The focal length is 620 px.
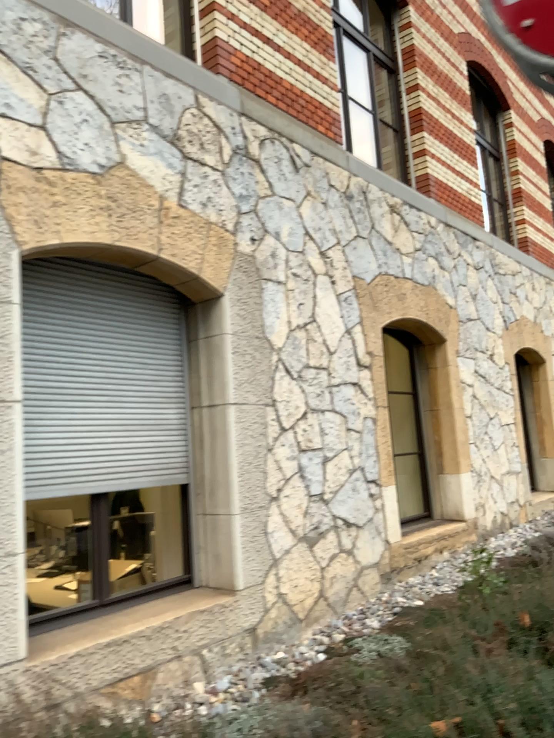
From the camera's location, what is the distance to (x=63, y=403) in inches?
130

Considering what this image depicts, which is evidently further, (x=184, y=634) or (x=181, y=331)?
(x=181, y=331)

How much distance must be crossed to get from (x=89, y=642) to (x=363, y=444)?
104 inches

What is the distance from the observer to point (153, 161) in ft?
11.8

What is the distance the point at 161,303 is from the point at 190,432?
86 cm

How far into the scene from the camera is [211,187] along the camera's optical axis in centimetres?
396

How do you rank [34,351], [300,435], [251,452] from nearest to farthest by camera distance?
[34,351], [251,452], [300,435]

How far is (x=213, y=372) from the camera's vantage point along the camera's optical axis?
3.95 m

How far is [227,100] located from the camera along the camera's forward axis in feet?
13.7

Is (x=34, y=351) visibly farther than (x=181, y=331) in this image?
No

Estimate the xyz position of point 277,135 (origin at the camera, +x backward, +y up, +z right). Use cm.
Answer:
(-459, 168, 1)

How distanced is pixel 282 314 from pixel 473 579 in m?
2.08

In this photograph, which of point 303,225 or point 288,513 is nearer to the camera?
point 288,513

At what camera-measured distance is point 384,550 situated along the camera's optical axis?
4941 millimetres

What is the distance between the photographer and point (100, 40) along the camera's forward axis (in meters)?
3.41

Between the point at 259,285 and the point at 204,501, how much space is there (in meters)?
1.48

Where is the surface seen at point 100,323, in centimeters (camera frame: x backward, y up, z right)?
(-359, 22, -102)

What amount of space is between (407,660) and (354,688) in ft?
1.20

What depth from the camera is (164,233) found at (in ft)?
11.8

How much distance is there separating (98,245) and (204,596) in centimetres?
206

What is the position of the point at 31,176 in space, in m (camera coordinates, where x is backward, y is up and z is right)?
(-2.98, 0.89, -1.18)

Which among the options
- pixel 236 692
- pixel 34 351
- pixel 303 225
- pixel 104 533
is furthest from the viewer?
pixel 303 225

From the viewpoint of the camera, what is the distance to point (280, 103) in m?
4.73
